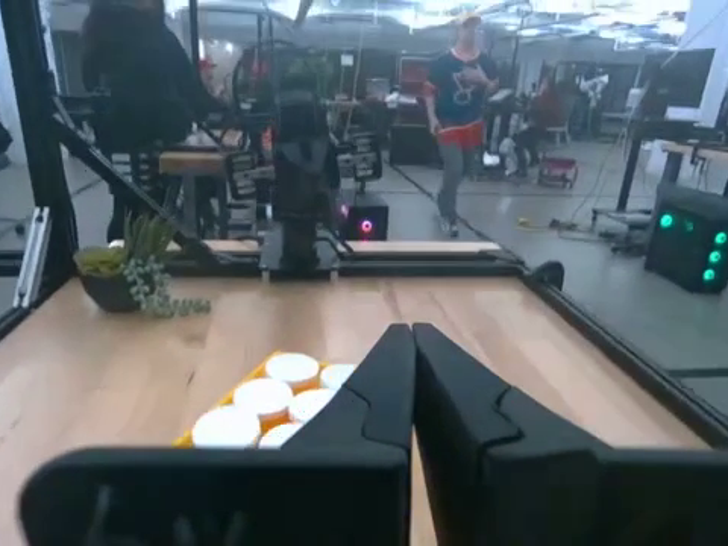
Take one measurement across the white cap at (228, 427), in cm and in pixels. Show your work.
True size ≈ 4.5 cm
Edge pixels: (193, 427), (260, 427)
Apparent size = 260 − 193 = 67 px
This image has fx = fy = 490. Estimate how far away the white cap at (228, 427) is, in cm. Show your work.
Distance = focal length × true size / apparent size = 490 × 4.5 / 67 = 32.9 cm
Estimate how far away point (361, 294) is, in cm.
73.2
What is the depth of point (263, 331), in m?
0.609
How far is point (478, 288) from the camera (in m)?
0.783
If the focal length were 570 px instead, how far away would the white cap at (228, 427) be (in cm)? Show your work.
Distance = focal length × true size / apparent size = 570 × 4.5 / 67 = 38.3 cm
